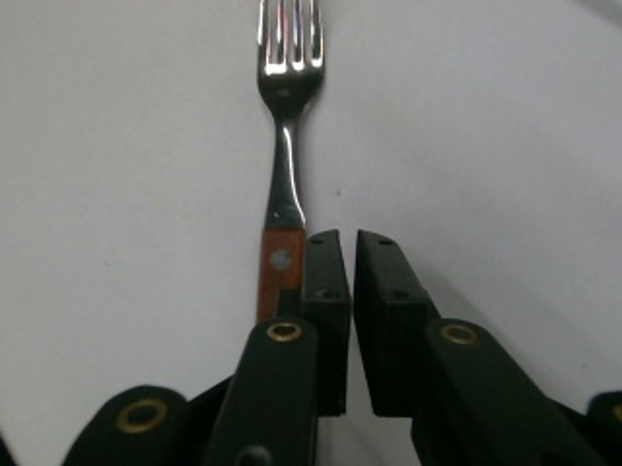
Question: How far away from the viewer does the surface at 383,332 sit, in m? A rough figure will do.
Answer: 0.07 m from the camera.

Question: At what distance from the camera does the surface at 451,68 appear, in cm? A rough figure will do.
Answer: The surface at 451,68 sits about 14 cm away.

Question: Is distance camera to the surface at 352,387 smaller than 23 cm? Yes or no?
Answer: yes

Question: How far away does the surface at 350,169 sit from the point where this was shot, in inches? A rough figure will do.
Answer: Around 5 in.

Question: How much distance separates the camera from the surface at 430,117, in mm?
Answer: Roughly 134 mm.

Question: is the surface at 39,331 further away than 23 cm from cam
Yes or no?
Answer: no

